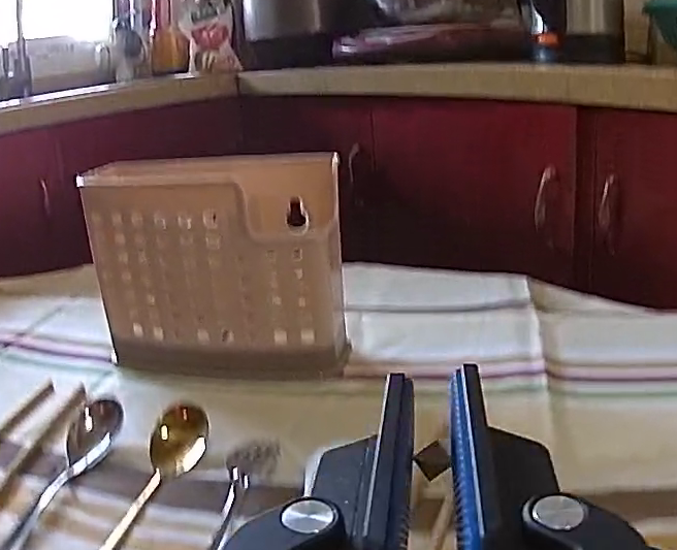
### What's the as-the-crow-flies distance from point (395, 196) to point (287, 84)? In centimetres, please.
~30.1 cm

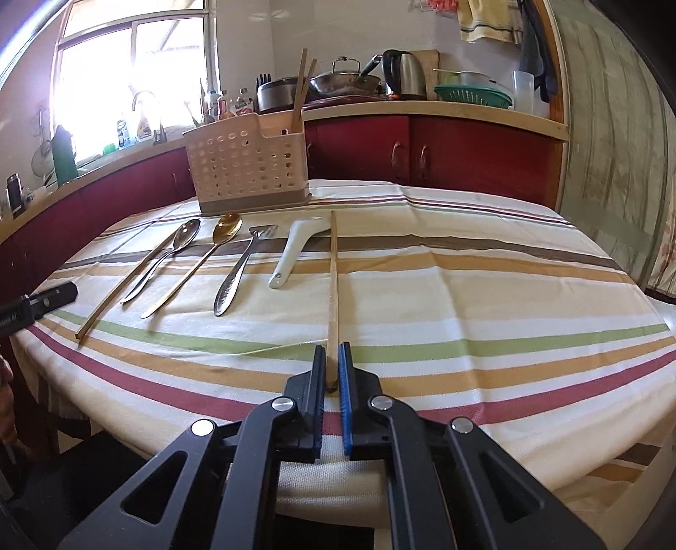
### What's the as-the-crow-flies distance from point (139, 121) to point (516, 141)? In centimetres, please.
~169.7 cm

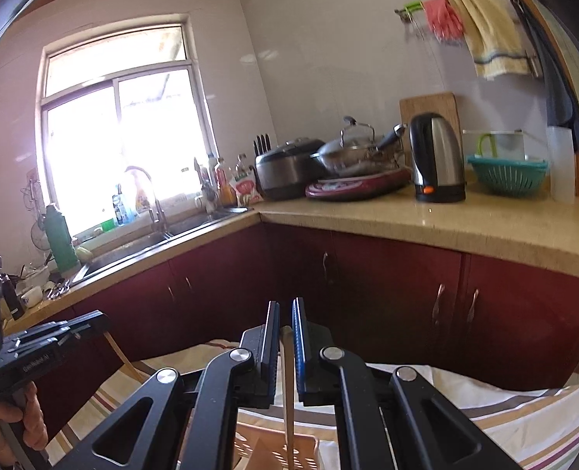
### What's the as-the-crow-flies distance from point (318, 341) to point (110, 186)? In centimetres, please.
~146.6 cm

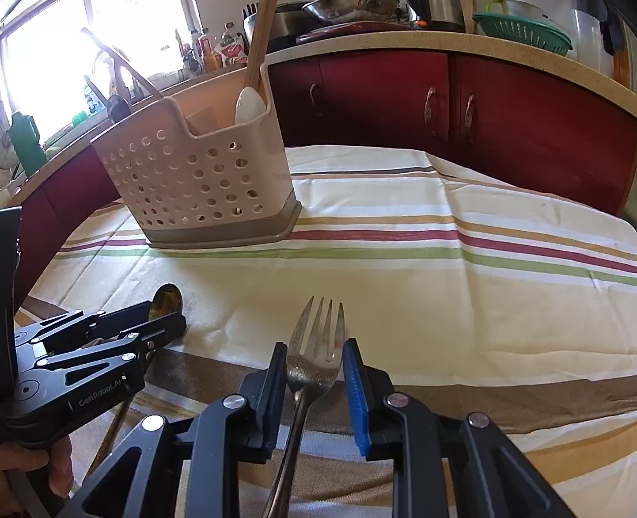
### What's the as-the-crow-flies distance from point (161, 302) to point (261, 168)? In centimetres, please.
~12.6 cm

